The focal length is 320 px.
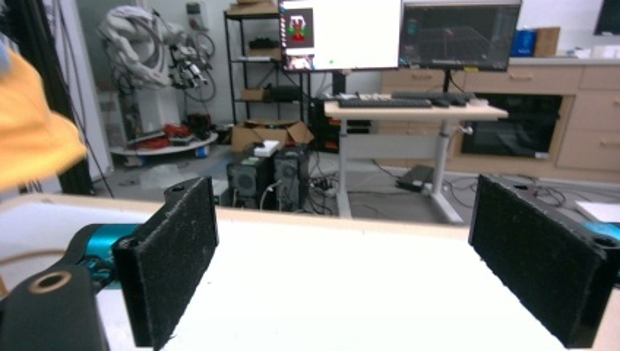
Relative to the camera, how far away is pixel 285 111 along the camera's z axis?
3.372 m

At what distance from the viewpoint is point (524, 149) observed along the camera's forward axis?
2.394 m

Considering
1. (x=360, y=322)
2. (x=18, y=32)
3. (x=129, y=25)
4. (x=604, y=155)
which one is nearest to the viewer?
(x=360, y=322)

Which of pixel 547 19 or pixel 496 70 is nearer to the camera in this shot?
pixel 496 70

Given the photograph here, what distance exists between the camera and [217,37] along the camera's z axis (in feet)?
10.641

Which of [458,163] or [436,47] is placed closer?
[436,47]

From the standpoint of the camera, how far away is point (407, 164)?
2.662 metres

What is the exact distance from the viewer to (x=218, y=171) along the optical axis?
8.466ft

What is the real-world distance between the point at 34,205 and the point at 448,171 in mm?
2562

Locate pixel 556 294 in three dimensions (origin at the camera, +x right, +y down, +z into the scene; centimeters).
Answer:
(5.5, 2.7, 7.1)

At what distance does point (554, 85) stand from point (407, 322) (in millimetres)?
2563

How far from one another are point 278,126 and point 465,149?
5.146 feet

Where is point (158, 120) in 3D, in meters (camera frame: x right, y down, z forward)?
(-1.395, -0.502, 2.923)

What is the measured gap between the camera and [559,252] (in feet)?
0.227

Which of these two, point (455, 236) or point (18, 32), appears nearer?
point (455, 236)

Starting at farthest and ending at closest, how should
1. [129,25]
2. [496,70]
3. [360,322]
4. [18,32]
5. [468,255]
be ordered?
[129,25] > [496,70] > [18,32] > [468,255] > [360,322]

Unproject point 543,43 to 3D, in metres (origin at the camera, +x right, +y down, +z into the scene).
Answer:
(1.558, -0.881, 2.104)

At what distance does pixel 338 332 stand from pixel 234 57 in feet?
10.957

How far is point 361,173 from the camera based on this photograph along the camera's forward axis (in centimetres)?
254.8

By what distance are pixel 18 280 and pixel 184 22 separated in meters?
3.458

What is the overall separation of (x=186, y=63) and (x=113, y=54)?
58.3cm

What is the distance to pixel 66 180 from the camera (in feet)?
4.310

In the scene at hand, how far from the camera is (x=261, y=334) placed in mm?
295
